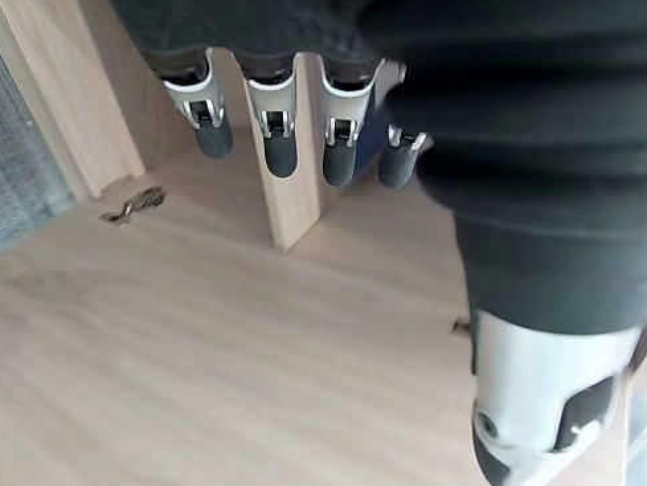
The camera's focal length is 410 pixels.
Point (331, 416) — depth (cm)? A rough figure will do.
39 centimeters

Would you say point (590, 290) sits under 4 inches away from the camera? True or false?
true

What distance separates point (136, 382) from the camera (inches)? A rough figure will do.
17 inches

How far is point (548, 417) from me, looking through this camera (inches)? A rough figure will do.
3 inches

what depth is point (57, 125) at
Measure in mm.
635 millimeters

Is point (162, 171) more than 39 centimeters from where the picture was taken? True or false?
true

